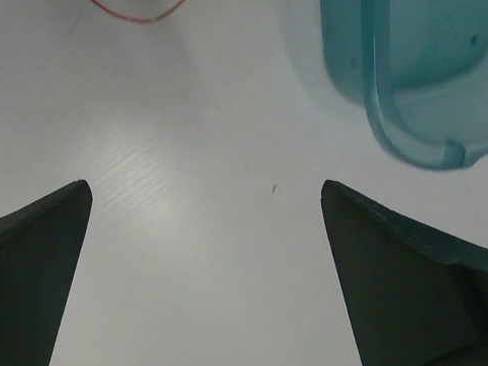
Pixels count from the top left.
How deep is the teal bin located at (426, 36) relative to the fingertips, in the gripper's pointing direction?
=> About 195 mm along the axis.
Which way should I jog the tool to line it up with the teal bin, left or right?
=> It's right for the teal bin.
